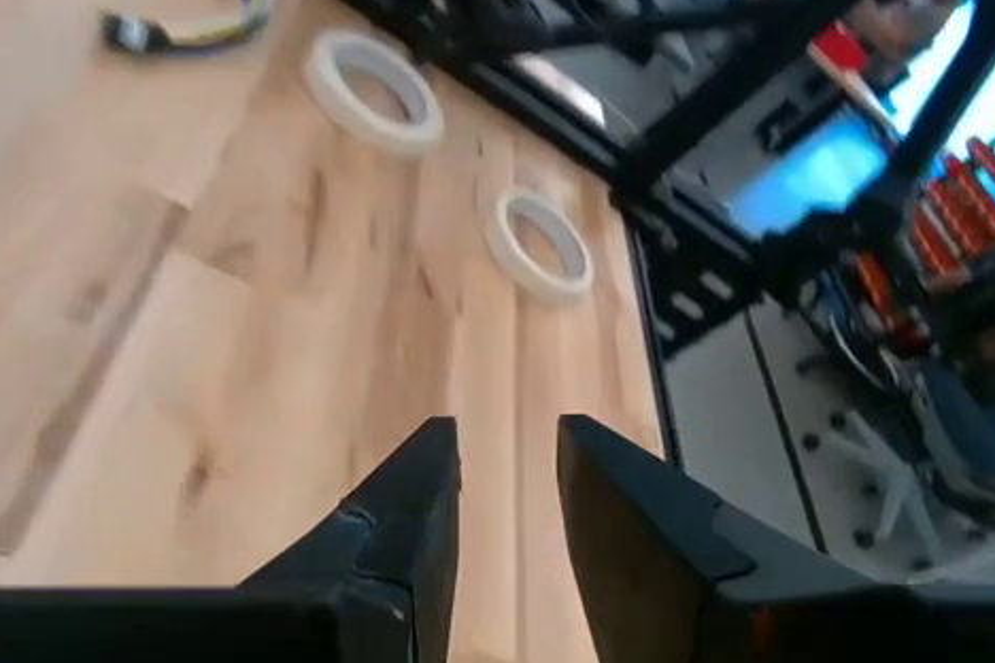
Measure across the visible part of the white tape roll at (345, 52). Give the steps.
True size ≈ 11.5 cm
Edge pixels: (309, 55), (442, 131)
Apparent size = √((442 − 309)² + (131 − 55)²) = 153 px
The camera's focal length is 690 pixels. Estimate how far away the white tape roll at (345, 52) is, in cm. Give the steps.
Distance from the camera = focal length × true size ÷ apparent size = 690 × 11.5 ÷ 153 = 51.9 cm
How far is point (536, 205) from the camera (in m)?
0.573
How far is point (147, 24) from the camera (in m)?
0.410
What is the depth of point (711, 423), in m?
2.254
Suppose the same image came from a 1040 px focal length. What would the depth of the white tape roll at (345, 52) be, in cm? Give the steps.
Distance from the camera = focal length × true size ÷ apparent size = 1040 × 11.5 ÷ 153 = 78.2 cm
